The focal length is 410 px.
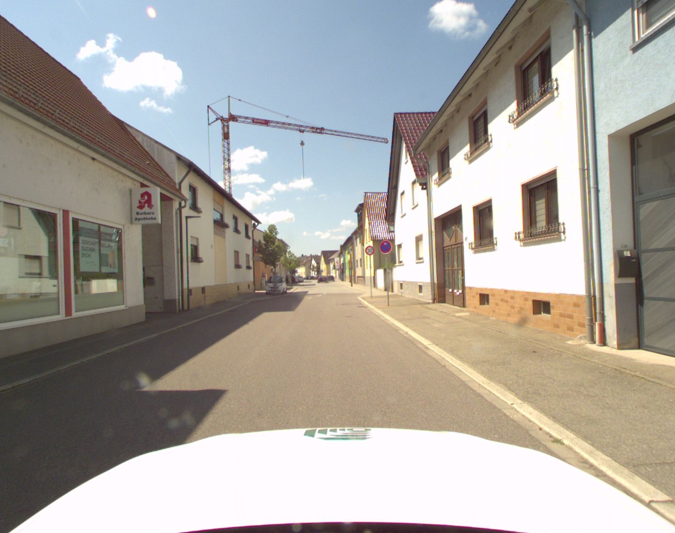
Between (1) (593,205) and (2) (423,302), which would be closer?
(1) (593,205)

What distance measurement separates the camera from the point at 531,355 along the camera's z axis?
6.98 m

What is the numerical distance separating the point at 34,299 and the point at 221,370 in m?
5.88

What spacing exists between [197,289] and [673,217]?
1985cm

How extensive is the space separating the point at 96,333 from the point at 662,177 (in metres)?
13.6

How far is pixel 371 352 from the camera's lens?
802 centimetres

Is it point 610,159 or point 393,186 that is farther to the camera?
point 393,186

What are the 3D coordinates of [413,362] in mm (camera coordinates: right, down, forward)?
(1286, 1610, 7026)

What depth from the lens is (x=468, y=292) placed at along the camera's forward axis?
1399 cm

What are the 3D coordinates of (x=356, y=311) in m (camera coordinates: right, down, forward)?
(0.74, 1.85, 17.21)

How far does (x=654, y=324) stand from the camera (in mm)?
6564

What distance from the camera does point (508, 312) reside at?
10941mm

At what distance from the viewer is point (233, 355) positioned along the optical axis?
796 centimetres

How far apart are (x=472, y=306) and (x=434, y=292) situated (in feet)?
14.3

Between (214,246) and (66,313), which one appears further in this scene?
(214,246)

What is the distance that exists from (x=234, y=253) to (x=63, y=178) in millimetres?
20826

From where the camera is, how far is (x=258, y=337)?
33.4ft

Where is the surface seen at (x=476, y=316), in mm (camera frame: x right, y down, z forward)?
(4195, 1512, 12596)

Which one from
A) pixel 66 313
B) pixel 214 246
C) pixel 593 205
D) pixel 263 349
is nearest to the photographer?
pixel 593 205

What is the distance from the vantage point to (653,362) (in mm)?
5973

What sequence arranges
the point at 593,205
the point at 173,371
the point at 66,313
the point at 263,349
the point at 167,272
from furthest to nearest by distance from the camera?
1. the point at 167,272
2. the point at 66,313
3. the point at 263,349
4. the point at 593,205
5. the point at 173,371

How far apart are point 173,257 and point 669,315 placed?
17.4 metres

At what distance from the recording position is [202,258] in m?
22.8
